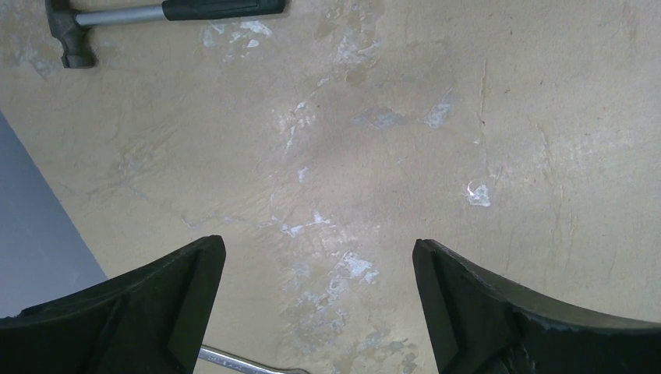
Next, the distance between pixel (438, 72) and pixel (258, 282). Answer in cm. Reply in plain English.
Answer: Between pixel (438, 72) and pixel (258, 282), the distance is 22 cm.
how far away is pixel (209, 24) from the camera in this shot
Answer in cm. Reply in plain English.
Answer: Pixel (209, 24) sits 23 cm from the camera.
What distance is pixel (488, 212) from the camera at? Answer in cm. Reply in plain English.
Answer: Measured from the camera, pixel (488, 212) is 25 cm away.
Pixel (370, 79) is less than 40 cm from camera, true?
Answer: Yep
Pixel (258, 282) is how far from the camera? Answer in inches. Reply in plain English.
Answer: Relative to the camera, pixel (258, 282) sits at a depth of 12 in.
